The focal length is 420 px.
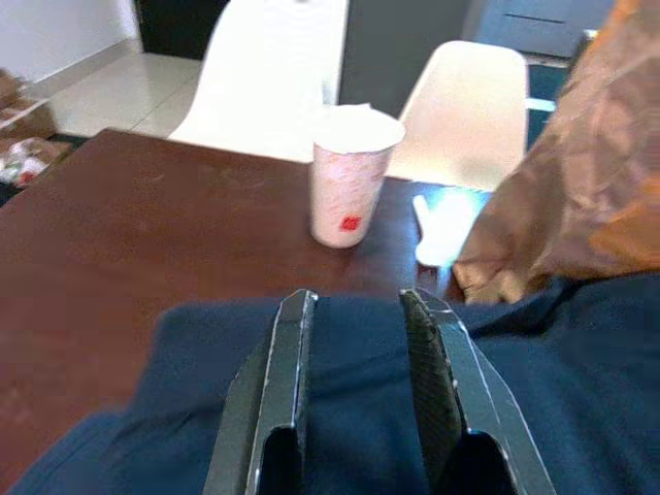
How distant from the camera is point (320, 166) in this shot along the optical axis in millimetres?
350

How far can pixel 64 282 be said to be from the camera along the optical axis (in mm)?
364

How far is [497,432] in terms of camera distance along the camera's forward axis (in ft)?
0.213

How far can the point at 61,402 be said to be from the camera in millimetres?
277

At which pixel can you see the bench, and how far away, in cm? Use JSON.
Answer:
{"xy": [124, 217], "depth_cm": 43.2}

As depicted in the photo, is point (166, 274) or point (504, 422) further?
point (166, 274)

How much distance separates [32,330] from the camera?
32.3 centimetres

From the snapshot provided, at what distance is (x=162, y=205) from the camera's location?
0.447 meters

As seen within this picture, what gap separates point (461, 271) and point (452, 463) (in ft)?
1.122

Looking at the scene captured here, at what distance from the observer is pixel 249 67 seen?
102.9 centimetres

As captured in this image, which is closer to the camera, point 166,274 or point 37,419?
point 37,419

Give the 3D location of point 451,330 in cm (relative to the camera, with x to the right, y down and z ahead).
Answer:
(2.3, 1.7, 8.4)

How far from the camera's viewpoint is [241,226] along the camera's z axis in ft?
1.395

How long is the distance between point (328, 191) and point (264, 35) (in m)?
0.818

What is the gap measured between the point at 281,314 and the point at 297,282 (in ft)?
0.943

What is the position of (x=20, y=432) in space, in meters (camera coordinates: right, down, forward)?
(-0.198, 0.117, 0.262)

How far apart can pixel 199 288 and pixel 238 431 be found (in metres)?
0.315

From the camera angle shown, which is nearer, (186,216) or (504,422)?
(504,422)

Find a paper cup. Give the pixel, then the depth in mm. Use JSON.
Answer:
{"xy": [351, 175], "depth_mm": 340}
